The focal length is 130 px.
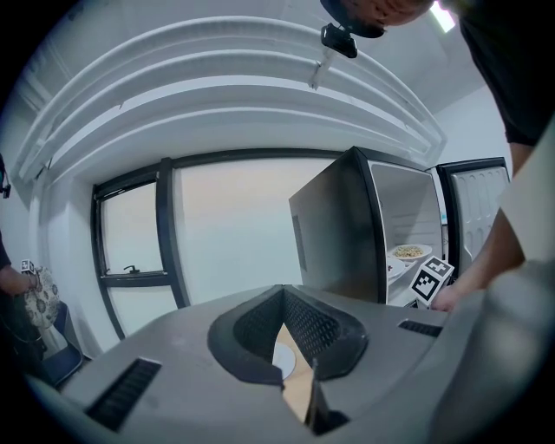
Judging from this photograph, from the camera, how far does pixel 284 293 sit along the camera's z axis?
4.01 inches

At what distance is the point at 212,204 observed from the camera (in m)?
0.892

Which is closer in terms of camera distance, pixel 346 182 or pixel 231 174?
pixel 346 182

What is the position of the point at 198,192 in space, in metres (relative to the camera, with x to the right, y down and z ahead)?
(-0.613, -0.220, 0.878)

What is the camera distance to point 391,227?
44.3 centimetres

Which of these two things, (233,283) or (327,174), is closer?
(327,174)

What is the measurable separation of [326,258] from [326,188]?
0.539 feet

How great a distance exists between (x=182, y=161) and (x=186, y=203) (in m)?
0.339

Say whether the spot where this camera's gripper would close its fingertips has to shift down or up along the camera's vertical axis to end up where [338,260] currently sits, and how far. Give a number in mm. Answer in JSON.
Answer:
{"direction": "down", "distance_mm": 29}

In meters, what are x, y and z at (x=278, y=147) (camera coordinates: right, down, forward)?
(-0.010, -0.618, 1.014)

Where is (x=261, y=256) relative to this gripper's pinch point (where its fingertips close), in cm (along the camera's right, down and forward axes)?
(-14.2, 19.9, 81.6)

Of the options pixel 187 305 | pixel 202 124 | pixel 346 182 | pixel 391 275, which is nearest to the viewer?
pixel 346 182

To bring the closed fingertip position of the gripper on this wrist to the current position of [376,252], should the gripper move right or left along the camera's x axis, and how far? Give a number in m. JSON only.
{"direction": "right", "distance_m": 0.136}

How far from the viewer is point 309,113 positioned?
817mm

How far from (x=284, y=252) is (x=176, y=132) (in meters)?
1.104

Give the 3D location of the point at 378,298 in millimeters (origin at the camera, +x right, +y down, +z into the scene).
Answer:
(157, 124, 162)

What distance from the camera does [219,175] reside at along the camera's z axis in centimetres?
92.4

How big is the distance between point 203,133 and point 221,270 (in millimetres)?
939

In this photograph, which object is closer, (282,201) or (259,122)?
(259,122)

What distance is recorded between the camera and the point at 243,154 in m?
0.947

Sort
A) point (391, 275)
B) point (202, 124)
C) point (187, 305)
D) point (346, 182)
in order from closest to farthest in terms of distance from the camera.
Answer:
point (346, 182) < point (391, 275) < point (202, 124) < point (187, 305)

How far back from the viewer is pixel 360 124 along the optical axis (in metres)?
0.949

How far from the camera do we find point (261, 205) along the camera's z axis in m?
0.968

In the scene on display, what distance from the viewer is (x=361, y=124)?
3.116ft

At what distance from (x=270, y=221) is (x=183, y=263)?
72.3 centimetres

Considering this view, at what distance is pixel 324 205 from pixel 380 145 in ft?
4.787

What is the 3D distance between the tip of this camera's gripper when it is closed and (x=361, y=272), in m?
0.161
